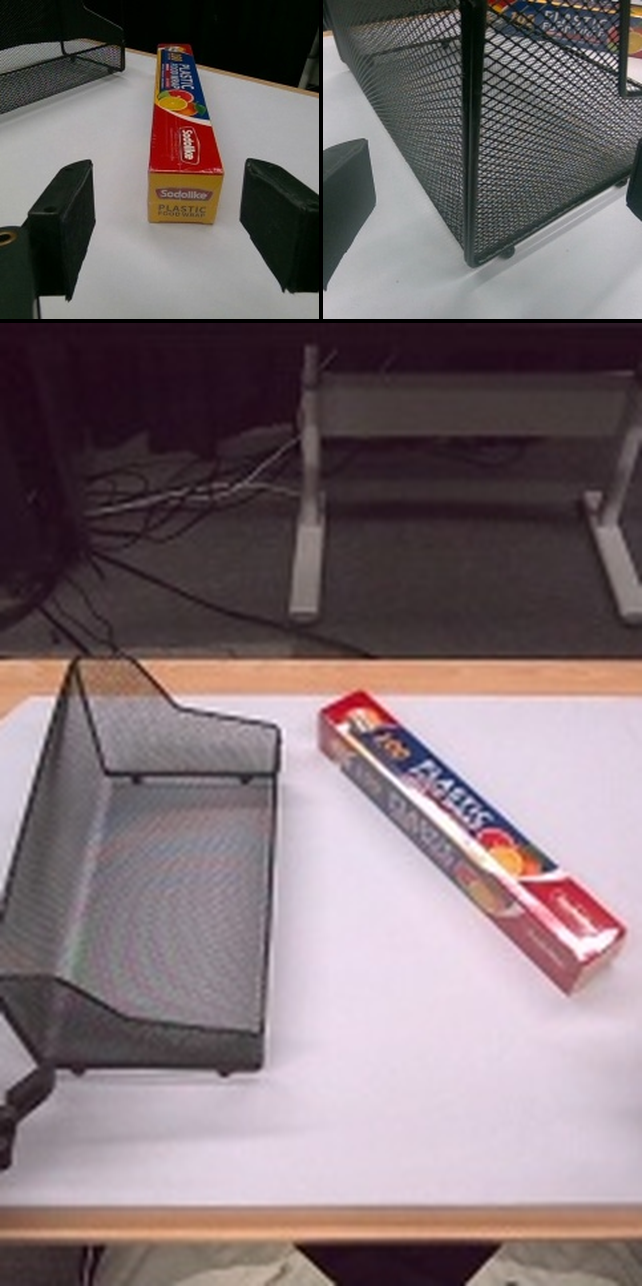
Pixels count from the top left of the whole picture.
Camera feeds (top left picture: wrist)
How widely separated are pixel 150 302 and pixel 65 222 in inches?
5.57

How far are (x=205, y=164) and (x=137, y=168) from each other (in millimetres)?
103

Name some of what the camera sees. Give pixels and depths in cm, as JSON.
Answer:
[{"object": "box", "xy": [184, 136], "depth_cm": 24.0}]

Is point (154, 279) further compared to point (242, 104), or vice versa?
point (242, 104)

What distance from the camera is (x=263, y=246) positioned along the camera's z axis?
0.089m

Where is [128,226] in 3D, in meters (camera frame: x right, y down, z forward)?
(-0.026, 0.055, 0.236)

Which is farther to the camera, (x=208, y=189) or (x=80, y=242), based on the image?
(x=208, y=189)

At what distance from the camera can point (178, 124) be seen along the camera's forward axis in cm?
25.6

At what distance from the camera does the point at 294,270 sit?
0.075 m

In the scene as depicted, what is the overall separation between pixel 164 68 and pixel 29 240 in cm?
33.5

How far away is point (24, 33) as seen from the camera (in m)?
0.495

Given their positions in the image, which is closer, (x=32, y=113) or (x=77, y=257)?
(x=77, y=257)

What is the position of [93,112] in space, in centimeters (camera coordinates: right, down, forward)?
(-9.0, -6.5, 39.1)

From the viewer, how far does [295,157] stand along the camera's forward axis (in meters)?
0.325

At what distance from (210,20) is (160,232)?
169.4cm

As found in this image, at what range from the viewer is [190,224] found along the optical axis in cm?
24.1

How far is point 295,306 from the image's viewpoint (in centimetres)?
19.1

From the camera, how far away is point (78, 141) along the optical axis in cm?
33.1
